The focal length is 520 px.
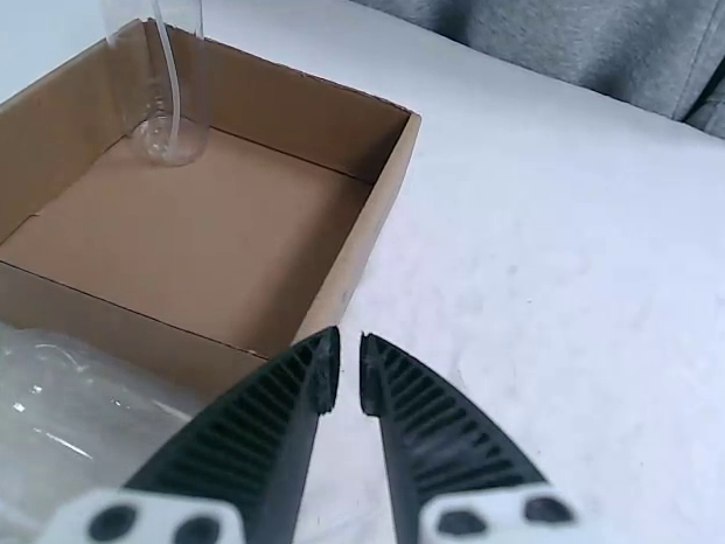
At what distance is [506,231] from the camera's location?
294 mm

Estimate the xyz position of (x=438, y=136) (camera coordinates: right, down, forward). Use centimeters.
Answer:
(5.0, -9.0, 34.7)

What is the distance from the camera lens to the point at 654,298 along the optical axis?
276 mm

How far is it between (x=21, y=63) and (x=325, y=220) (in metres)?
0.215

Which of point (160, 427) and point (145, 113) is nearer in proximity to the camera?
point (160, 427)

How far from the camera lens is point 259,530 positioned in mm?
79

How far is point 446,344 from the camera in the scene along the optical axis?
0.778ft

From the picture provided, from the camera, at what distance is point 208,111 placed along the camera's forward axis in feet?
0.954

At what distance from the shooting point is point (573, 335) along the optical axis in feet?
0.825

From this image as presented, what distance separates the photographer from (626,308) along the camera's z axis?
10.53 inches

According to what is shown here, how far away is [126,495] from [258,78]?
0.791ft

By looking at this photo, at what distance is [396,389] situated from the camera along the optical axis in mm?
113

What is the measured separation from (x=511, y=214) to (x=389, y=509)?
183 mm

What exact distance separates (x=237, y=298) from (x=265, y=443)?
147 mm

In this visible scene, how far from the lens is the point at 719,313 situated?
0.276 meters

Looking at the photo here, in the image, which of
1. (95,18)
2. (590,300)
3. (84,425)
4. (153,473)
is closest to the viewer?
(153,473)

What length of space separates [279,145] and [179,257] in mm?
94

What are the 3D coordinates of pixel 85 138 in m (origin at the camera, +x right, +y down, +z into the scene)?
(-0.137, -0.066, 0.265)

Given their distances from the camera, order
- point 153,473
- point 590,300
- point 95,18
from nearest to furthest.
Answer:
point 153,473, point 590,300, point 95,18

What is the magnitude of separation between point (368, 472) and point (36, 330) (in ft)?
0.430

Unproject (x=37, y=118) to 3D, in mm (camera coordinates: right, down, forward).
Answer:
(-141, -67, 232)

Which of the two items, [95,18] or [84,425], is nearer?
[84,425]
